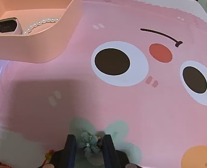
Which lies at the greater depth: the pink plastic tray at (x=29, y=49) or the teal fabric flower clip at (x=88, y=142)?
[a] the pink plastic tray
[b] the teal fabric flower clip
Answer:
a
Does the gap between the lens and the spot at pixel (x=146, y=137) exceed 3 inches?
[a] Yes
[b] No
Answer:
a
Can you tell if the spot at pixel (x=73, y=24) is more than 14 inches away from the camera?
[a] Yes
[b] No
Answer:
b
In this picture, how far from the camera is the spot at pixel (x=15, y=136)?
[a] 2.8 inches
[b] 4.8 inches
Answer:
b
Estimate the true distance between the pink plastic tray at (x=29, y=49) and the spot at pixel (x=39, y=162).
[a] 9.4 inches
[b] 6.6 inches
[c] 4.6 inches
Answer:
c
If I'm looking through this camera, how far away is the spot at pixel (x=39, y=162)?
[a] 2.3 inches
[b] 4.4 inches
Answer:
b
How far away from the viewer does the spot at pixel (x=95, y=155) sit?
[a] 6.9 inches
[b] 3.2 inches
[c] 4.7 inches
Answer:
c
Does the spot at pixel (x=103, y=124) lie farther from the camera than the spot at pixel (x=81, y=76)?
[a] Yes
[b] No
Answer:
b
